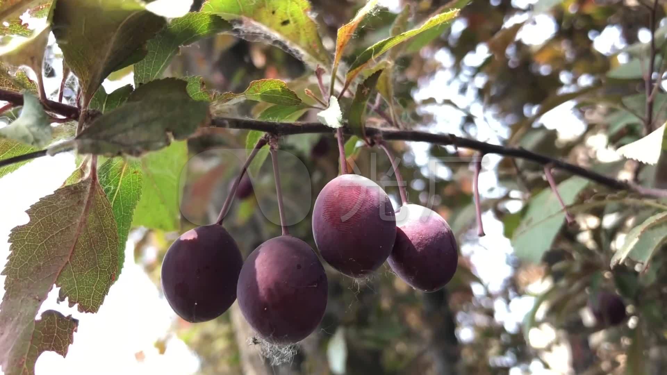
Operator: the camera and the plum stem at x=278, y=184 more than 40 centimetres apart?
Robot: Nope
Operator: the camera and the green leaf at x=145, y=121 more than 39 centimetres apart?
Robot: Nope
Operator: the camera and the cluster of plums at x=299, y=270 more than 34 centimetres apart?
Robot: Nope
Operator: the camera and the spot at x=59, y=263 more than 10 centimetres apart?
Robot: Yep
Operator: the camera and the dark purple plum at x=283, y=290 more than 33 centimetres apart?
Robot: Nope
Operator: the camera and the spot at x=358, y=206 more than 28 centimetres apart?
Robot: Nope
